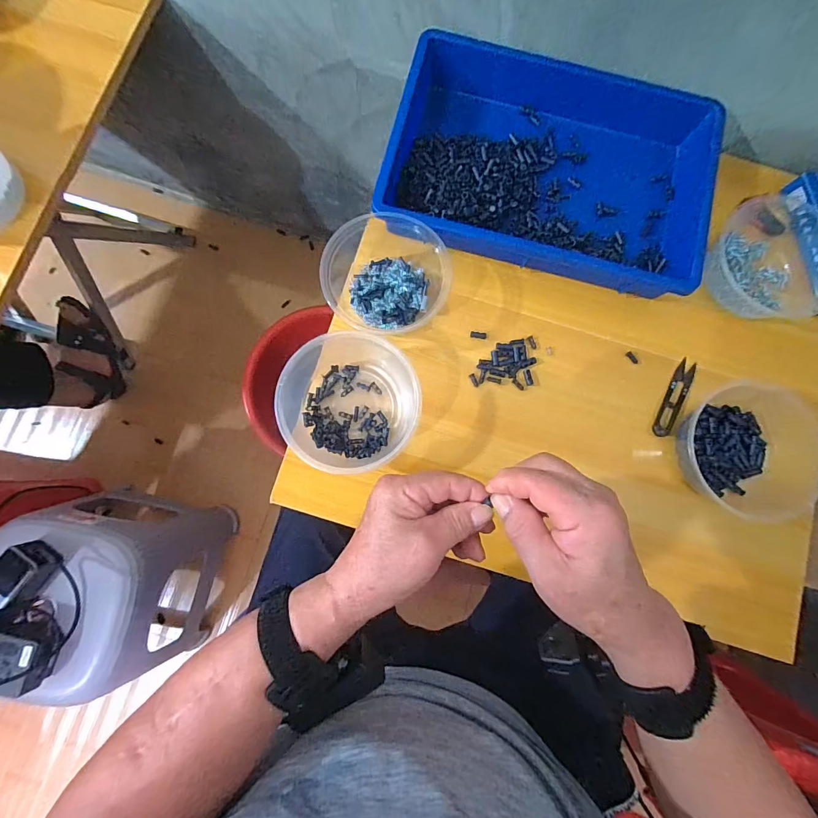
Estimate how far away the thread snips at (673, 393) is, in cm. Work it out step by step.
Endpoints: (686, 359), (655, 436)
True span ≈ 9.8 cm
Span in pixels = √((686 - 655)² + (436 - 359)²) = 83 px
Focal length ≈ 390 px
Depth = focal length · true span / span in pixels = 390 · 9.8 / 83 = 46.0 cm
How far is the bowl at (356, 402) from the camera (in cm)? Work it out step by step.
Endpoints: (273, 402), (421, 402)
True span ≈ 16.1 cm
Span in pixels = 421 - 273 = 148 px
Depth = focal length · true span / span in pixels = 390 · 16.1 / 148 = 42.4 cm
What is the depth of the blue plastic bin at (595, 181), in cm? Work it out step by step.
Endpoints: (392, 126), (711, 206)
True span ≈ 39.2 cm
Span in pixels = √((711 - 392)² + (206 - 126)²) = 329 px
Depth = focal length · true span / span in pixels = 390 · 39.2 / 329 = 46.5 cm
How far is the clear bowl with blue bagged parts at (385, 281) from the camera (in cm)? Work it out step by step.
Endpoints: (319, 273), (451, 273)
True span ≈ 15.0 cm
Span in pixels = 451 - 319 = 132 px
Depth = focal length · true span / span in pixels = 390 · 15.0 / 132 = 44.3 cm
